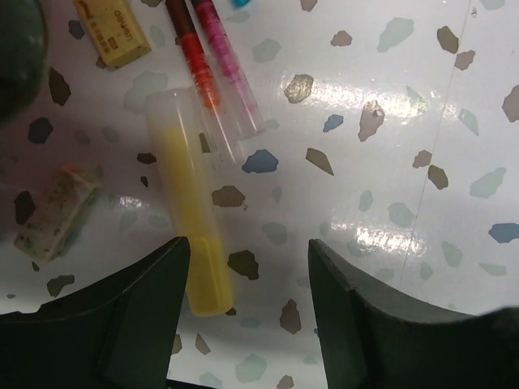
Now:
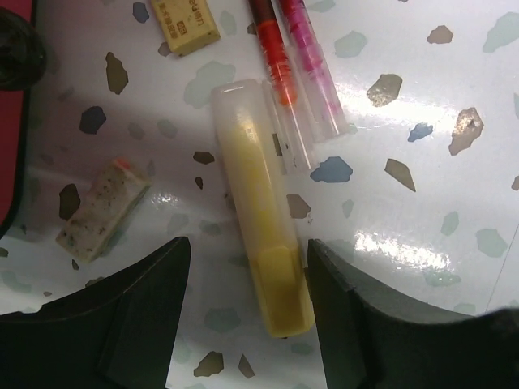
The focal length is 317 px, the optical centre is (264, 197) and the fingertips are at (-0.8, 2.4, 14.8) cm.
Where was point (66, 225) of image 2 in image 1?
[22, 229]
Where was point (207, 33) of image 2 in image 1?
[136, 47]
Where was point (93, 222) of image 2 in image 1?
[48, 224]
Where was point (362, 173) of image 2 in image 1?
[287, 162]
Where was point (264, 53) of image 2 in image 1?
[188, 62]
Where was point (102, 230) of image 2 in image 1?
[57, 231]
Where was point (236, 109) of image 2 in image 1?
[165, 116]
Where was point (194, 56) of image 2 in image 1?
[129, 67]
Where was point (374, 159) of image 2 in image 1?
[295, 149]
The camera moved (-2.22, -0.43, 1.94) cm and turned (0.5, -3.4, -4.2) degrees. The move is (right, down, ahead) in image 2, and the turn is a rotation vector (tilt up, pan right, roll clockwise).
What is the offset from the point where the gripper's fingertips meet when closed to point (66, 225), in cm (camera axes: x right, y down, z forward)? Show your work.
Match in image 1: (22, 229)
Lens distortion: small, but the shift is too small to rely on once the turn is undone
Depth ~ 15.5 cm
Right of the camera = (x - centre x) * depth / focal length = (66 - 264) * 15.5 / 317 = -9.7 cm
Down from the camera = (y - centre y) * depth / focal length = (225 - 197) * 15.5 / 317 = 1.4 cm
From the fingertips = (right, down, depth) - fingertips = (-9.7, 1.4, 15.5) - (-0.8, 2.4, 14.8) = (-8.9, -1.0, 0.7) cm
Would the fingertips close on that exact spot? no
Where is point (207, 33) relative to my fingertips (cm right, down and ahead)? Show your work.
Match in image 1: (136, 47)
Lens distortion: small
Corrected for the turn = (136, 47) rotated by (-0.5, 3.4, 4.2) degrees = (169, 45)
Disparity in x = 169 - 207 = -38 px
Pixels from centre = 169 - 264 = -95 px
Depth = (focal length * move right - pixels from centre * move ahead) / disparity = (317 * (-2.22) - (-95) * 1.94) / (-38) = (-703.74 - (-184.3)) / (-38) = -519.44 / (-38) = 13.7 cm
Right of the camera = (x - centre x) * depth / focal length = (207 - 264) * 13.7 / 317 = -2.5 cm
Down from the camera = (y - centre y) * depth / focal length = (33 - 197) * 13.7 / 317 = -7.1 cm
From the fingertips = (right, down, depth) - fingertips = (-2.5, -7.1, 13.7) - (-0.8, 2.4, 14.8) = (-1.7, -9.5, -1.1) cm
Would the fingertips close on that exact spot? no
